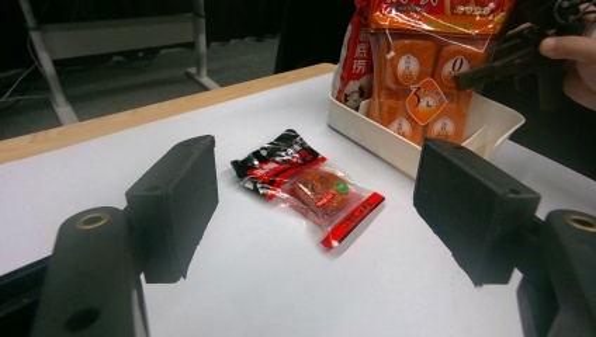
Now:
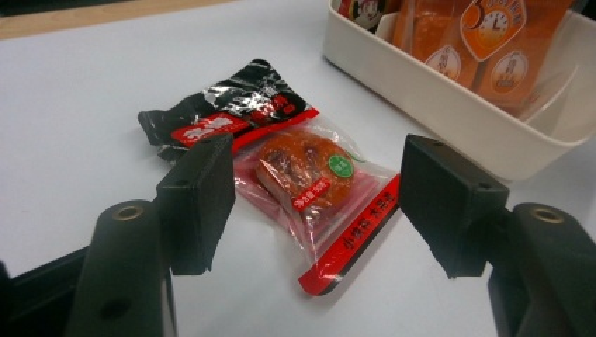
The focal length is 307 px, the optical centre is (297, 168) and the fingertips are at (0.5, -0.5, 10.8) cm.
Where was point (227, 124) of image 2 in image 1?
[275, 166]
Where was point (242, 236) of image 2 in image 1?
[288, 225]
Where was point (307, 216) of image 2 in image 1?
[324, 212]
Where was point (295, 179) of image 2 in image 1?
[316, 193]
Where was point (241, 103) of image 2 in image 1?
[281, 155]
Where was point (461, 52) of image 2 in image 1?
[410, 120]
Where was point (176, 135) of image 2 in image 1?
[250, 172]
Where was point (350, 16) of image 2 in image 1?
[343, 101]
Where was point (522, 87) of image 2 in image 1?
[454, 138]
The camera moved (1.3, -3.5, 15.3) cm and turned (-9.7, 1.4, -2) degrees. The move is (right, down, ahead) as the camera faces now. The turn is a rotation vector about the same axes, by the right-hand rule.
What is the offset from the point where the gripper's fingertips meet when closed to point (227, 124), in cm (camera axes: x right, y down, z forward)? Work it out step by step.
Match in image 1: (275, 166)
Lens distortion: small
Without the rotation = (275, 166) rotated by (9.7, -1.4, 2) degrees = (268, 112)
Parallax in x = 268 - 227 = 41 px
Pixels from centre = 268 - 297 = -29 px
Depth = (focal length · move right - pixels from centre · move ahead) / parallax = (307 · 1.3 - (-29) · 15.3) / 41 = (399.1 - (-443.7)) / 41 = 842.8 / 41 = 20.6 cm
Right of the camera = (x - centre x) · depth / focal length = (227 - 297) · 20.6 / 307 = -4.7 cm
Down from the camera = (y - centre y) · depth / focal length = (124 - 168) · 20.6 / 307 = -3.0 cm
From the fingertips = (right, down, depth) - fingertips = (-4.7, -3.0, 20.6) - (0.5, -0.5, 10.8) = (-5.2, -2.5, 9.8) cm
Between the fingers? no
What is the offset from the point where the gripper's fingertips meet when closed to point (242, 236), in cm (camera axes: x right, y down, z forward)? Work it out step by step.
Match in image 1: (288, 225)
Lens distortion: small
Without the rotation = (288, 225) rotated by (9.7, -1.4, 2) degrees = (280, 172)
Parallax in y = 172 - 236 = -64 px
Pixels from centre = 172 - 168 = 4 px
Depth = (focal length · move down - pixels from centre · move ahead) / parallax = (307 · (-3.5) - 4 · 15.3) / (-64) = (-1074.5 - 61.2) / (-64) = -1135.7 / (-64) = 17.7 cm
Right of the camera = (x - centre x) · depth / focal length = (242 - 297) · 17.7 / 307 = -3.2 cm
Down from the camera = (y - centre y) · depth / focal length = (236 - 168) · 17.7 / 307 = 3.9 cm
From the fingertips = (right, down, depth) - fingertips = (-3.2, 3.9, 17.7) - (0.5, -0.5, 10.8) = (-3.7, 4.4, 6.9) cm
Between the fingers? no
